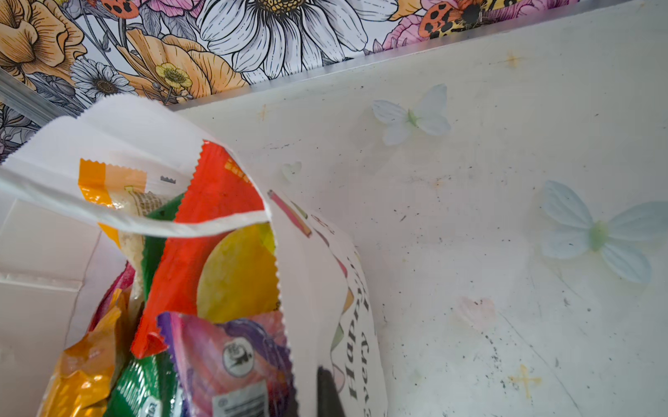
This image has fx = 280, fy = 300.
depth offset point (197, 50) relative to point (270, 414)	41.5 centimetres
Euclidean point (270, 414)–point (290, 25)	51.0 centimetres
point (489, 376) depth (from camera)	27.2 centimetres
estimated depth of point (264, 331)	9.8 centimetres
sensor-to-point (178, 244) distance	11.2 centimetres
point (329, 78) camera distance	48.9 centimetres
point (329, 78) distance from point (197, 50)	24.4 centimetres
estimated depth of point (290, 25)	46.6 centimetres
